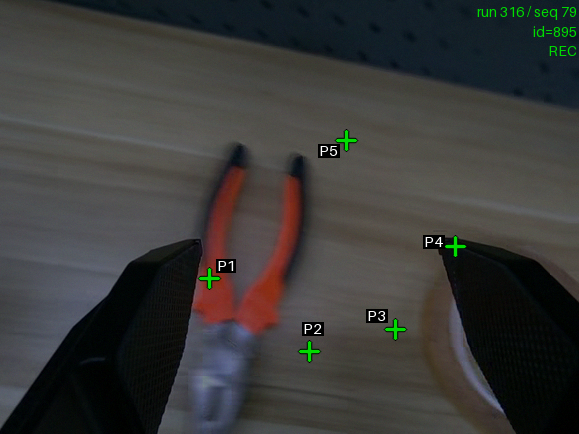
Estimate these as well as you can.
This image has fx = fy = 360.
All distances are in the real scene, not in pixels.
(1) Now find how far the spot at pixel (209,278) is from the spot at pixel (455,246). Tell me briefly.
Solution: I'd say 12 centimetres.
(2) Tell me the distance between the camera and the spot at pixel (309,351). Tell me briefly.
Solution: It's 18 centimetres away.
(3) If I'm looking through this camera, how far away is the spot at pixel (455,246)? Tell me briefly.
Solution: 10 centimetres, roughly.
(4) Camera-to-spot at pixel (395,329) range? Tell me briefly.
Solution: The spot at pixel (395,329) sits about 20 centimetres away.
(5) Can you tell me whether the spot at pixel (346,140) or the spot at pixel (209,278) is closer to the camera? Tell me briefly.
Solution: The spot at pixel (209,278) is closest.
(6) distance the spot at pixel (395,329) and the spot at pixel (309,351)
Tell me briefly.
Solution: Roughly 5 centimetres.
